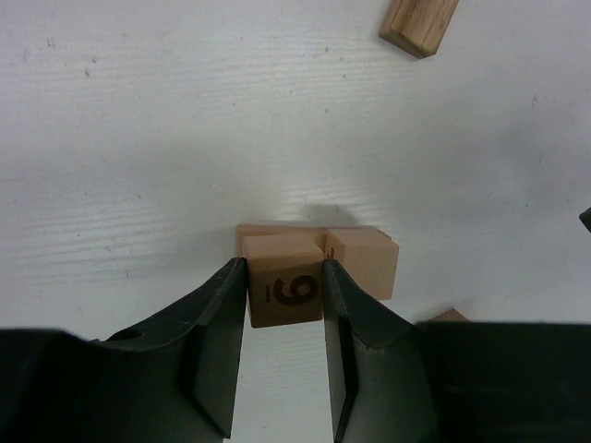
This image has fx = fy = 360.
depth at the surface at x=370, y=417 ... 6.2 cm
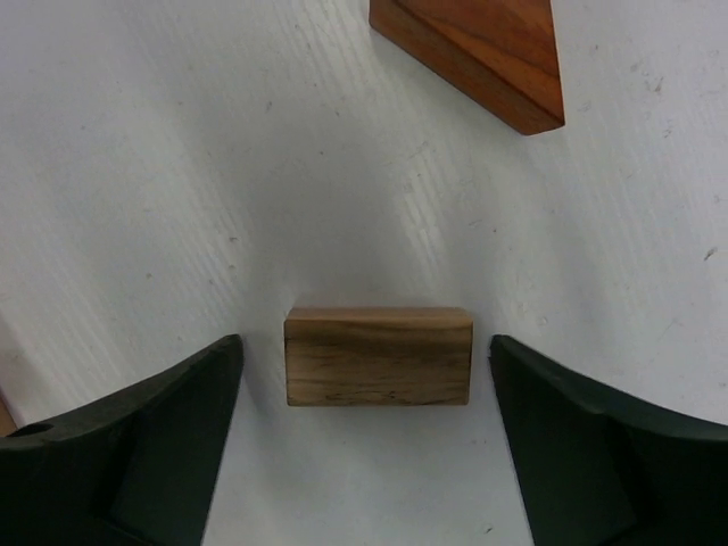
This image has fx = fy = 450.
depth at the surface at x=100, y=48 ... 13.5 cm
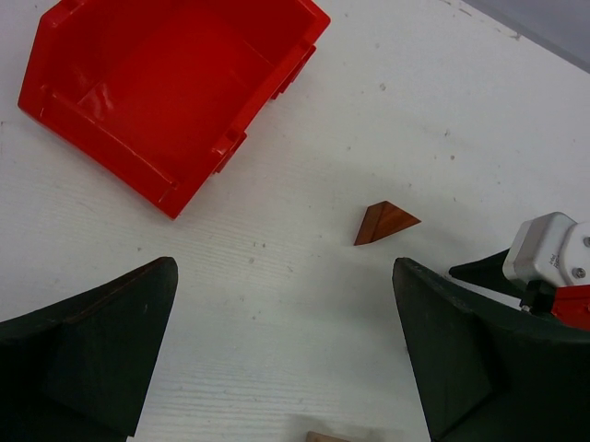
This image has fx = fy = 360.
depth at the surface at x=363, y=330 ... 32.1 cm
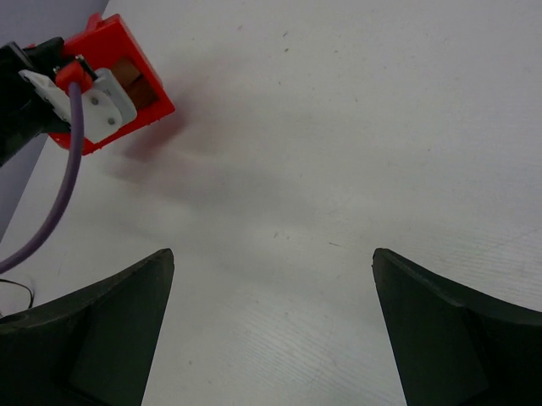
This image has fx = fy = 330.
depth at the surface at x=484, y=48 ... 28.2 cm
